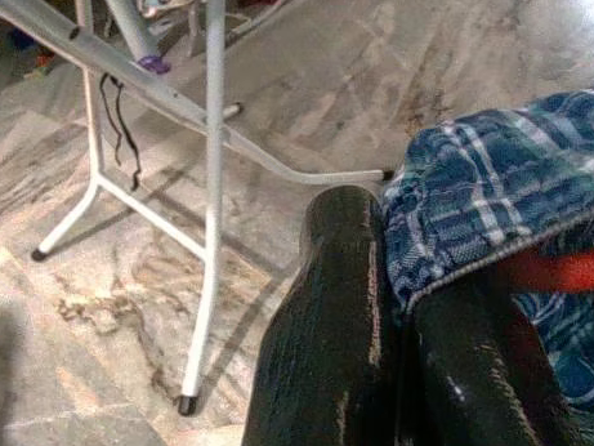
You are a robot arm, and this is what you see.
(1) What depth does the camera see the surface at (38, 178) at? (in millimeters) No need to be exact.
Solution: 1409
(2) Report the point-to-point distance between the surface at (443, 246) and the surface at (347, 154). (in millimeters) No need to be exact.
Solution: 1141
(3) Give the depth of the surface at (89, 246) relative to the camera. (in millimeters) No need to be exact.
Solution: 1199
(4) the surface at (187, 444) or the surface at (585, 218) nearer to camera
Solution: surface at (585, 218)
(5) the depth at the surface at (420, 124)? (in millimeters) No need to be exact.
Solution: 1201
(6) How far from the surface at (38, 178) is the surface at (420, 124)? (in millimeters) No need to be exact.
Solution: 985
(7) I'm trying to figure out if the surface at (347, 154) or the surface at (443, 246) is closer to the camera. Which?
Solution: surface at (443, 246)
